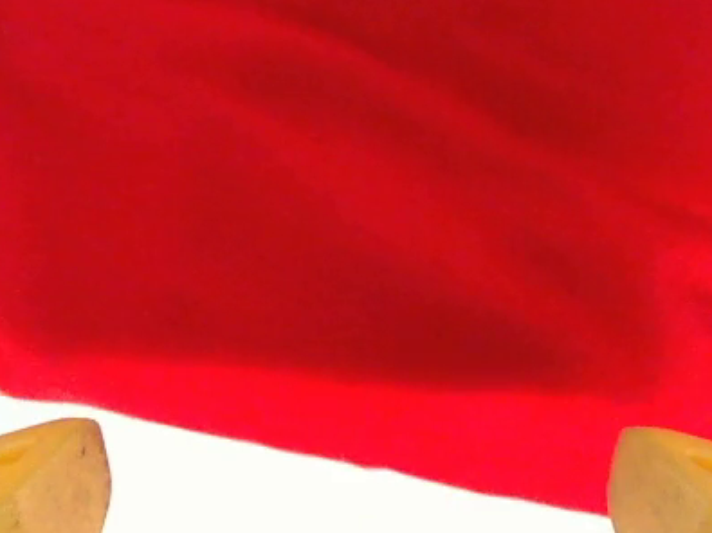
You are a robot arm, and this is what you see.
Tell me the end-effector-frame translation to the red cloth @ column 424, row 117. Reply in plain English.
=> Looks like 14 millimetres to the right, 21 millimetres up and 75 millimetres forward.
